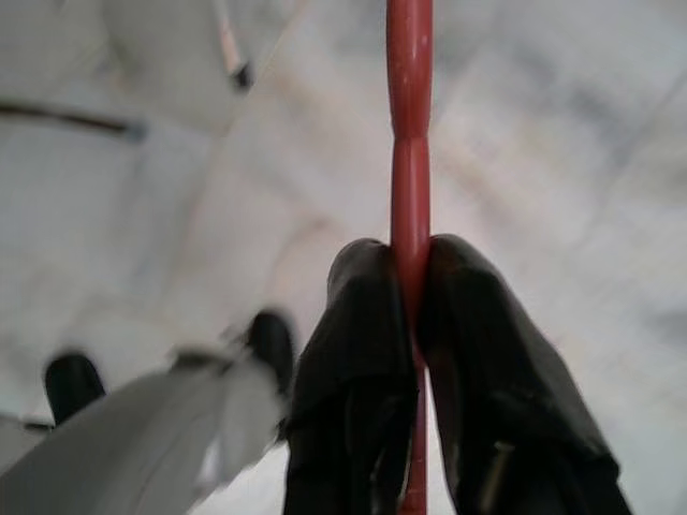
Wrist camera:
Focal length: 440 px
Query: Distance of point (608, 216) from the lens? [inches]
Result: 24.7in
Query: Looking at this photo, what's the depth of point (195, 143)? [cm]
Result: 63.7cm
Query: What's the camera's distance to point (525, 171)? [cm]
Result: 62.8cm
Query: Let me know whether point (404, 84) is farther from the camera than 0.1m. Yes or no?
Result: no
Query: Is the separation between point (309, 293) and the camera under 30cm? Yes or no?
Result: no
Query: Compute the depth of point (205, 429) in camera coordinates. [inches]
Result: 9.8in
